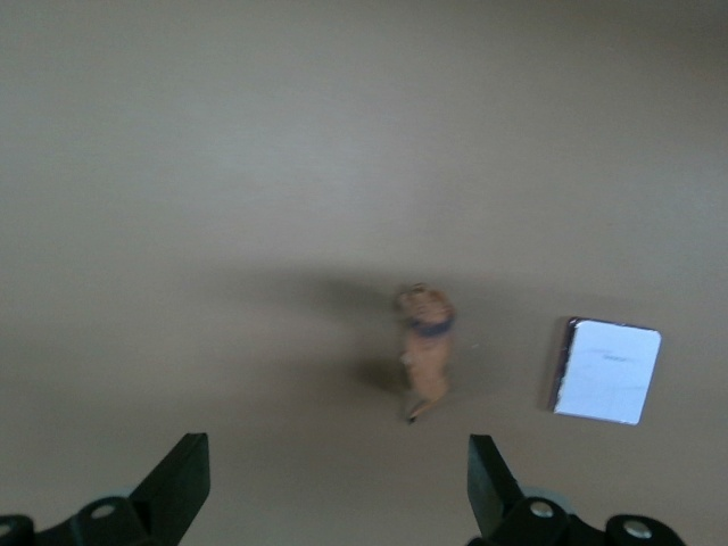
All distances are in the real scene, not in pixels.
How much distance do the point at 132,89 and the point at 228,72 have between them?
73 mm

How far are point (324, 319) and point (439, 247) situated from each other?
4.41 inches

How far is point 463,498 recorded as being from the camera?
398 millimetres

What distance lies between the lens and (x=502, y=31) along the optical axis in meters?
0.341

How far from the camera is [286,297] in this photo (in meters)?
0.362

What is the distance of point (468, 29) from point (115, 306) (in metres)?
0.356

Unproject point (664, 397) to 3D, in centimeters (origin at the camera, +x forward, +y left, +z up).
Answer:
(39.5, -26.9, -10.8)

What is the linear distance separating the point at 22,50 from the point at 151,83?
0.093 m

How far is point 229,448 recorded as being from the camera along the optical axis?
378 millimetres

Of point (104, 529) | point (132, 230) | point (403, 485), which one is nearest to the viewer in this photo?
point (104, 529)

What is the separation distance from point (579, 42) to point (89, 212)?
40.9 centimetres

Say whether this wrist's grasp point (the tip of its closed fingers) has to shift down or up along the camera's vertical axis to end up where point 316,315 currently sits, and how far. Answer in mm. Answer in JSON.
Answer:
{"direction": "up", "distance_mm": 31}

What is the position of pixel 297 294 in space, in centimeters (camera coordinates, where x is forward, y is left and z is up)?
(36.3, 5.8, -1.3)

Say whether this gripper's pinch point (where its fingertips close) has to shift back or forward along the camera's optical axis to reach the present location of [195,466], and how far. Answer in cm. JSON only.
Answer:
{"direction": "back", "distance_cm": 2.5}

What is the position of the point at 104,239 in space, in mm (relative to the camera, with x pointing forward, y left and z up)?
(347, 209, 31)

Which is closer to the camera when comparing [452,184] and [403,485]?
[452,184]

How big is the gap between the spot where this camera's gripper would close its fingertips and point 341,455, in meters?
0.241

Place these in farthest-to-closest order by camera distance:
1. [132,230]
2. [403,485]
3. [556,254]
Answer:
[403,485] > [556,254] > [132,230]

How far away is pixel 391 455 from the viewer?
1.274ft

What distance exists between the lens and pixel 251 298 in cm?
36.1

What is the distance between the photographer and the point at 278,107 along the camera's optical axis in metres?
0.340

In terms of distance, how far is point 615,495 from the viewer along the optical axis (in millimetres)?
406

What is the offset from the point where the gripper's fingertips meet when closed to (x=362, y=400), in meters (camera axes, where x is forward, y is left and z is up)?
(0.215, -0.006, -0.044)

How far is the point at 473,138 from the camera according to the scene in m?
0.352

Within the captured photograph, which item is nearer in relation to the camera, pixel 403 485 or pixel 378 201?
pixel 378 201

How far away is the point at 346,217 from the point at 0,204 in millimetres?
268

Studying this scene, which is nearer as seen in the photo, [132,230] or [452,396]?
[132,230]
